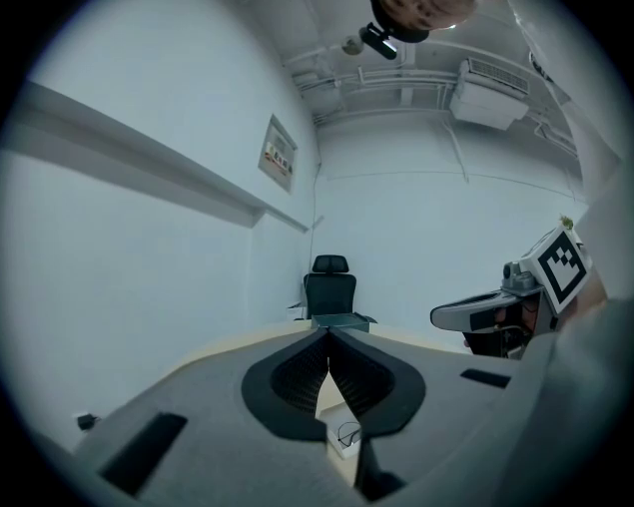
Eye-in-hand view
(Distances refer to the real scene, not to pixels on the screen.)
Euclidean the point at (336, 218)–the point at (397, 225): 0.64 metres
closer to viewer the point at (263, 318) vs the point at (299, 270): The point at (263, 318)
the point at (309, 277) depth value: 1.45 metres
estimated depth of the point at (362, 281): 1.45 metres
range the point at (305, 216) to the point at (309, 277): 0.62 metres
the point at (336, 218) range from camera: 1.60 metres
the point at (305, 216) camera distance: 1.51 metres
